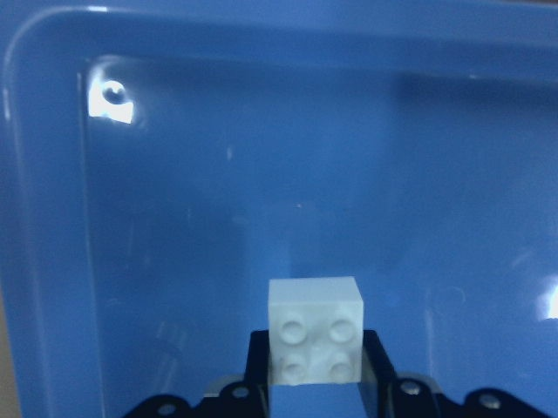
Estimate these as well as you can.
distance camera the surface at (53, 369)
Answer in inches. 6.7 in
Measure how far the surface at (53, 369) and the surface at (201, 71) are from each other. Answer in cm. 13.9 cm
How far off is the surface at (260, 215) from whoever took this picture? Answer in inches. 7.2 in
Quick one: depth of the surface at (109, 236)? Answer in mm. 180 mm
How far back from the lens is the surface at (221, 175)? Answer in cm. 17.6 cm
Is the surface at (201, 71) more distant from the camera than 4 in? yes
